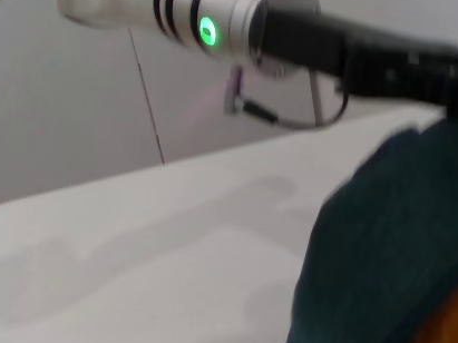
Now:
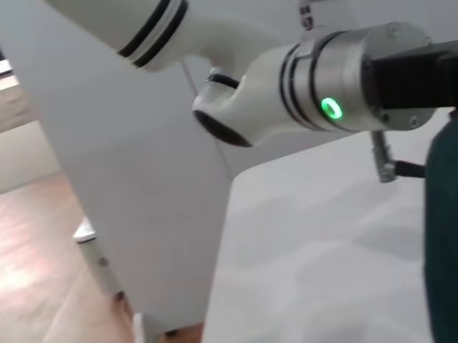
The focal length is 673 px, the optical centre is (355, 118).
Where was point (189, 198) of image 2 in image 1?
out of view
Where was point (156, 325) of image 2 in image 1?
out of view
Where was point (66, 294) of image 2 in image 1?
out of view
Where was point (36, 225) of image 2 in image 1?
out of view
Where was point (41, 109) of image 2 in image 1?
out of view
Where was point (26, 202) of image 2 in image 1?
out of view
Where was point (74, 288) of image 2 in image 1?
out of view
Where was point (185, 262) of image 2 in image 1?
out of view
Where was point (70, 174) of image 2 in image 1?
out of view
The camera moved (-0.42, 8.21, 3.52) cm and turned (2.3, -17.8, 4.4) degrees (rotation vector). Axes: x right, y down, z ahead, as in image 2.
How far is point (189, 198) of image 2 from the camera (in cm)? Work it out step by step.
In image 1: out of view, so can't triangulate
Estimated depth ≈ 149.2 cm
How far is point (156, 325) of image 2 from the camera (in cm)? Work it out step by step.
In image 1: out of view, so can't triangulate
Estimated depth ≈ 158.8 cm
